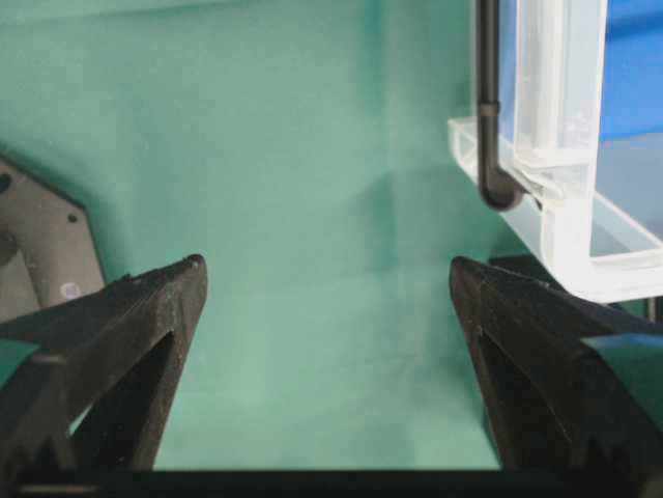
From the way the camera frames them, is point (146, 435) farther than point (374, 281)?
No

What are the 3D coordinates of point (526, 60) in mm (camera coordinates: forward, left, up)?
(232, -72, 64)

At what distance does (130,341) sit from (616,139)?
36.7cm

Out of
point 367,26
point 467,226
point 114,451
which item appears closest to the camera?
point 114,451

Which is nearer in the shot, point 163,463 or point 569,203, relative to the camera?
point 569,203

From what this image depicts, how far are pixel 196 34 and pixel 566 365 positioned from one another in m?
0.31

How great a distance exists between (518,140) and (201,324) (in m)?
0.26

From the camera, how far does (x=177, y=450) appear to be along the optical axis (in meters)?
0.47

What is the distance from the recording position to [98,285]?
0.39 meters

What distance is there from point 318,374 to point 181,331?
31.5cm

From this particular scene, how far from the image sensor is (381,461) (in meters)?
0.49

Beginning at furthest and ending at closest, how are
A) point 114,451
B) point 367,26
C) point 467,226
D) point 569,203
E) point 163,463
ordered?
point 163,463
point 467,226
point 367,26
point 569,203
point 114,451

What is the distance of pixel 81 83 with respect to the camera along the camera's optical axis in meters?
0.36

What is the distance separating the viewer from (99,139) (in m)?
0.38

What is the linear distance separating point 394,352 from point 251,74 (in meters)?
0.21

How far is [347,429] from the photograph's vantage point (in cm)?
47.5

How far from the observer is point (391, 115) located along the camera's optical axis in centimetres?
38.8

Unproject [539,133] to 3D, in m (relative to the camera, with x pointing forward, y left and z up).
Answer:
(0.234, -0.078, 0.039)

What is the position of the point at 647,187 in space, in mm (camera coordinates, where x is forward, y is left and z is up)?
(408, -203, 35)

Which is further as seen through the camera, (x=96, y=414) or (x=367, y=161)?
(x=367, y=161)

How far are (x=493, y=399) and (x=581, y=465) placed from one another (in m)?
0.04

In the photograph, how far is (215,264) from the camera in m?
0.41

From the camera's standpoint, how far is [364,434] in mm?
479
